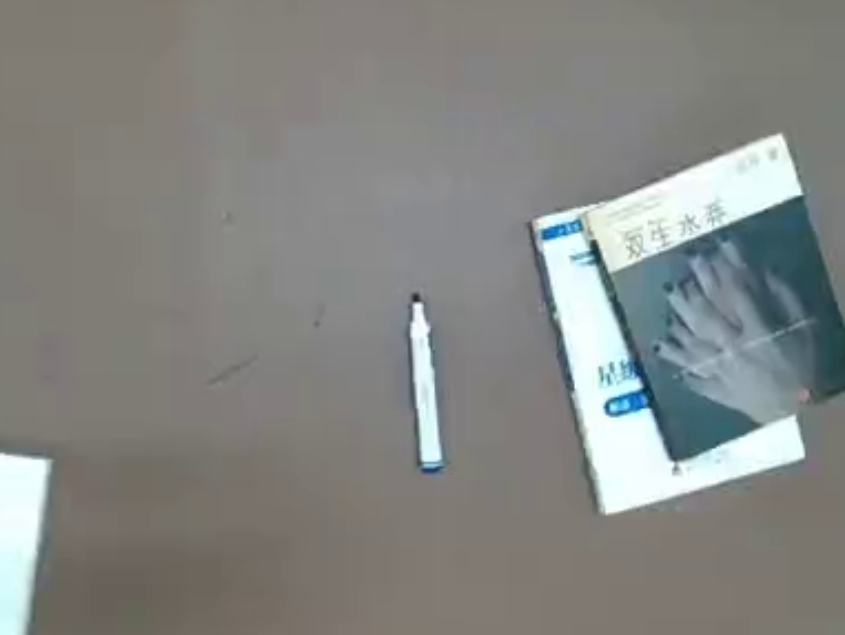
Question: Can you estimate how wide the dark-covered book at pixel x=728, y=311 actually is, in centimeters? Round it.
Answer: I'd put it at 16 cm.

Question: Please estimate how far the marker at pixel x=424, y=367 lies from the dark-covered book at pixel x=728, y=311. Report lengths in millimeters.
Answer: About 238 mm, straight-line.

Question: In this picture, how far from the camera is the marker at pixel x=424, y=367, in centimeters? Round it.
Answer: About 66 cm.

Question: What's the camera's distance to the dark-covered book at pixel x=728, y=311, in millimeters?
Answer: Roughly 658 mm.

